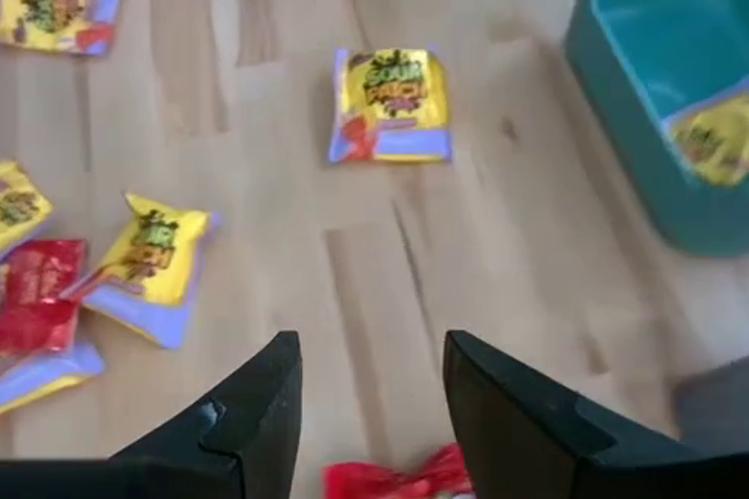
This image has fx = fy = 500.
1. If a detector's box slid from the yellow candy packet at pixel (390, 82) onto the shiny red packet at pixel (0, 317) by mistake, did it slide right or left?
left
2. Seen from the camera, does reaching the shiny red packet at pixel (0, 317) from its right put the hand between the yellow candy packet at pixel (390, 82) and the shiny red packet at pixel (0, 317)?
yes
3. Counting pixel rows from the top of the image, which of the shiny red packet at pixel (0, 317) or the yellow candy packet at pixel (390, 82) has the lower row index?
the yellow candy packet
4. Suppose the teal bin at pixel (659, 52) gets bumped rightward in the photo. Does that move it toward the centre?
no
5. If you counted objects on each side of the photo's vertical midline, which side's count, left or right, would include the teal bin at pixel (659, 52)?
right
